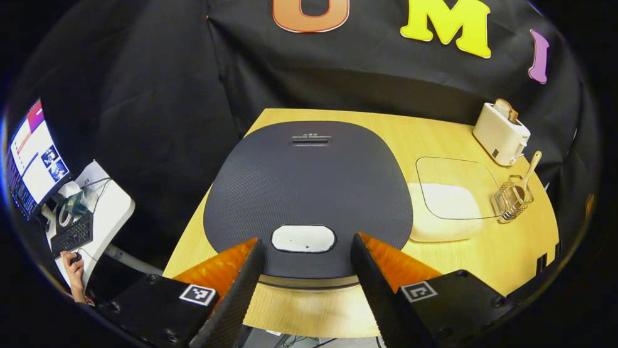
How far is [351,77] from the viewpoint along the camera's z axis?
60.1 cm

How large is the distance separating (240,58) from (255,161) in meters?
0.674

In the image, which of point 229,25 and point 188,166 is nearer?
point 229,25

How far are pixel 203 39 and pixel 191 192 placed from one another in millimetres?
832

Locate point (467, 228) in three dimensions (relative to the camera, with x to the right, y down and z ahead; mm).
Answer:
(267, 111, 246)

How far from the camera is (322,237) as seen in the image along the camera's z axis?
0.523 ft

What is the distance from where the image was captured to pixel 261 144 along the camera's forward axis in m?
0.260

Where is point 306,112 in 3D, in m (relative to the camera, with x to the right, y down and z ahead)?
(-0.010, -0.263, 0.724)

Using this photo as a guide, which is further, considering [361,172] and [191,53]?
[191,53]

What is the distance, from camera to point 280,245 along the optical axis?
0.155 m

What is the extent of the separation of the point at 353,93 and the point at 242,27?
0.522m

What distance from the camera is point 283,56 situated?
592 mm

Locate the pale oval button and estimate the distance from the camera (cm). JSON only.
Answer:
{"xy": [303, 239], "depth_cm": 15.9}

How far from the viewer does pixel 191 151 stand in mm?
802

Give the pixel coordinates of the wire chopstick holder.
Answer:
(512, 198)

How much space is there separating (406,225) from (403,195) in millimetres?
39

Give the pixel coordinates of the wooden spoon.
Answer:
[531, 171]

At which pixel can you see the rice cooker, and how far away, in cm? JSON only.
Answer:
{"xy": [307, 196], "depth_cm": 19.4}

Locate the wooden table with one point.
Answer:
(499, 252)

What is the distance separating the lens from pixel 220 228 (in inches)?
6.64

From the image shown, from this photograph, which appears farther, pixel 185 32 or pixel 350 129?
pixel 185 32

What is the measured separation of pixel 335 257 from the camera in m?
0.146

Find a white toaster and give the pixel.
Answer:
[501,134]
